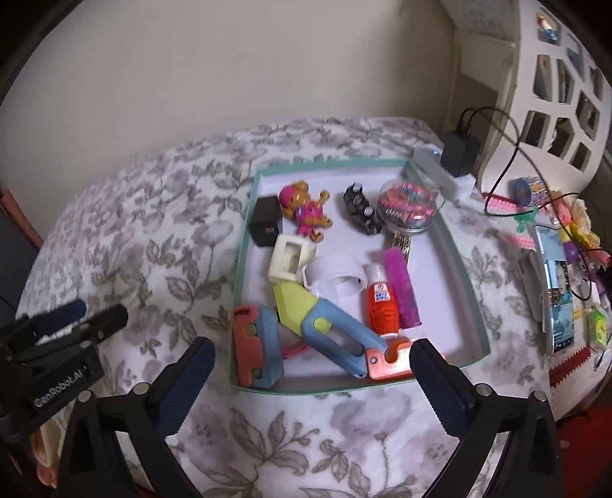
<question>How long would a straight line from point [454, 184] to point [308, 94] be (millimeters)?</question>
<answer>388 mm or so.</answer>
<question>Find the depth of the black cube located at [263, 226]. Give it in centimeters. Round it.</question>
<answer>The camera is 25 cm from the black cube located at [263, 226].</answer>
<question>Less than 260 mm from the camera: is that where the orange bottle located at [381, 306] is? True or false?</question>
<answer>true</answer>
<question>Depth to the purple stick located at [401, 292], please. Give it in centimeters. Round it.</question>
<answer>That's 21 cm.</answer>
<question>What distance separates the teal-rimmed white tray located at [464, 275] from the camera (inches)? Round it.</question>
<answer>It's about 8 in away.</answer>
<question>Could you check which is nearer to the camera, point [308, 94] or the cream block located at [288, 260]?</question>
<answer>It's the cream block located at [288, 260].</answer>
